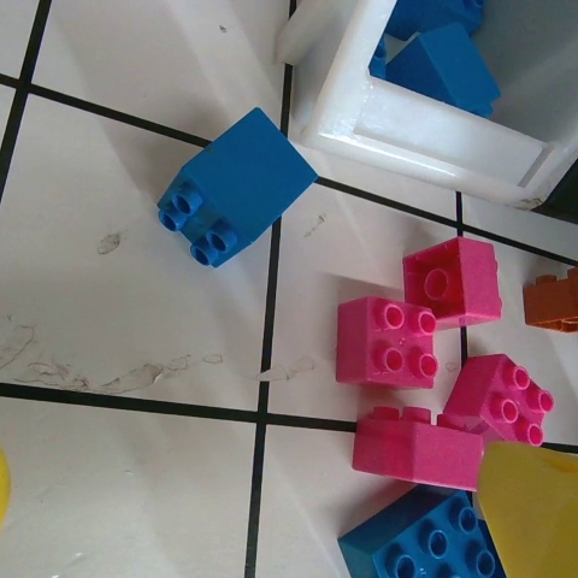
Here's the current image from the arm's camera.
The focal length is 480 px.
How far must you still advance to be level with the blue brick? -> 7.9 cm.
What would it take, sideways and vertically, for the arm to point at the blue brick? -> 0.2 cm left / 3.6 cm up.
